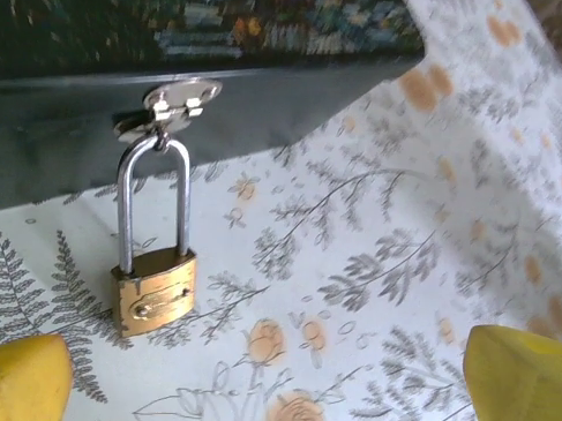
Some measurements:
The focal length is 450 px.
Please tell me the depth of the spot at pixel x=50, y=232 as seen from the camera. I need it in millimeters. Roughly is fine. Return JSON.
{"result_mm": 158}

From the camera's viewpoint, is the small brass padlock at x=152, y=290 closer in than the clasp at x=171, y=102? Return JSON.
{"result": false}

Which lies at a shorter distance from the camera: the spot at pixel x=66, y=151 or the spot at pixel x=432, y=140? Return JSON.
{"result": "spot at pixel x=66, y=151"}

